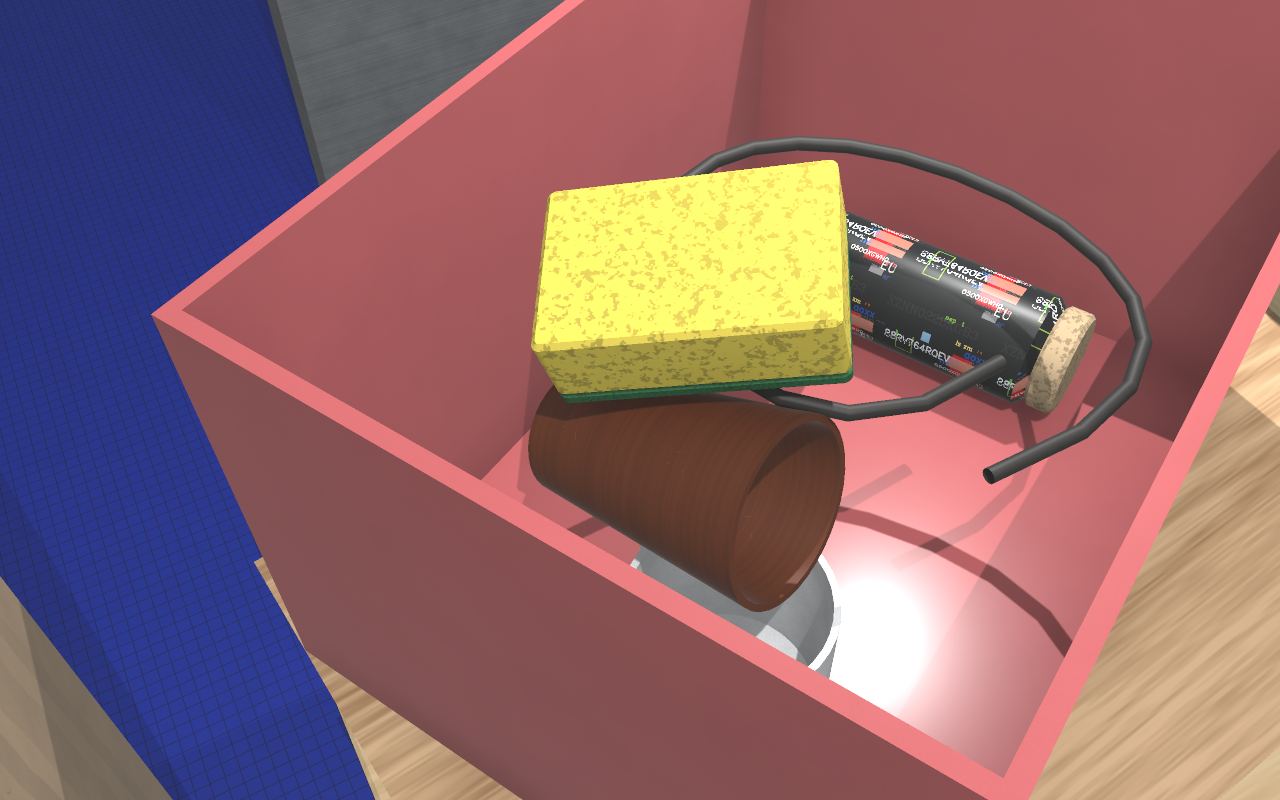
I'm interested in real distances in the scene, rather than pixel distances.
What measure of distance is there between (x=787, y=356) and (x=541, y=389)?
240 millimetres

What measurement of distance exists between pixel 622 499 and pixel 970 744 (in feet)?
0.65

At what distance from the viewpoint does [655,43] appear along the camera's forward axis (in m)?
0.58

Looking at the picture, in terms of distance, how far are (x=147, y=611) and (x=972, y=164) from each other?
1.24 m

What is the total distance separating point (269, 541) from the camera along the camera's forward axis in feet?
1.58

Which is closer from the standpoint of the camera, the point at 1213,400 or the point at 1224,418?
the point at 1213,400

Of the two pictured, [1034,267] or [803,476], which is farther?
[1034,267]

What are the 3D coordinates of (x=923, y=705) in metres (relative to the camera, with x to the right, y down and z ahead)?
(0.125, 0.135, 0.532)

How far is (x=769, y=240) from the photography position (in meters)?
0.42

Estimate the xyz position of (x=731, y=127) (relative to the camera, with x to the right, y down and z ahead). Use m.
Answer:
(0.053, -0.157, 0.693)

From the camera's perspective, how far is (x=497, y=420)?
60.6 cm

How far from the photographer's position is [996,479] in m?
0.43

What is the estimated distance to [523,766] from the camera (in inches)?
18.84

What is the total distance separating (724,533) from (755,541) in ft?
0.22

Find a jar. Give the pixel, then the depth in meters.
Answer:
(963, 315), 0.615 meters

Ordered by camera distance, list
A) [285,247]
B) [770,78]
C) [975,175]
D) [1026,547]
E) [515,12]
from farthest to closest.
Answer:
[515,12], [770,78], [1026,547], [975,175], [285,247]

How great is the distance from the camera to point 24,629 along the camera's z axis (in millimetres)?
817

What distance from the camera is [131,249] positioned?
196.0 cm
